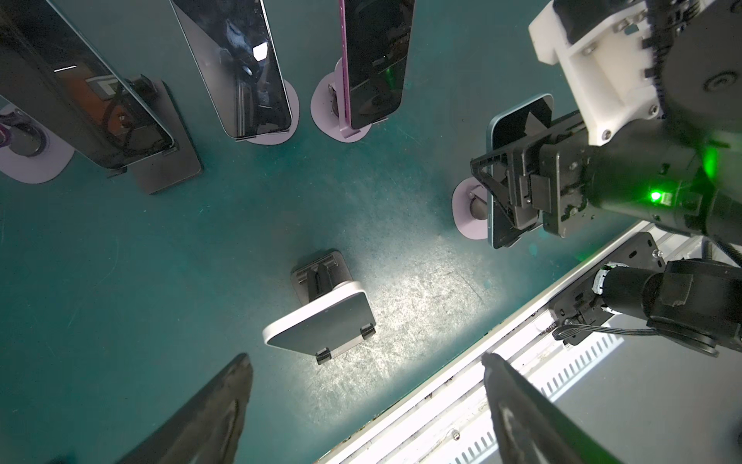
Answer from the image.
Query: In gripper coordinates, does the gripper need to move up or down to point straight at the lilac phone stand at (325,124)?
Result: Up
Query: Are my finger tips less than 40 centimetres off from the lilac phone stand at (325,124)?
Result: Yes
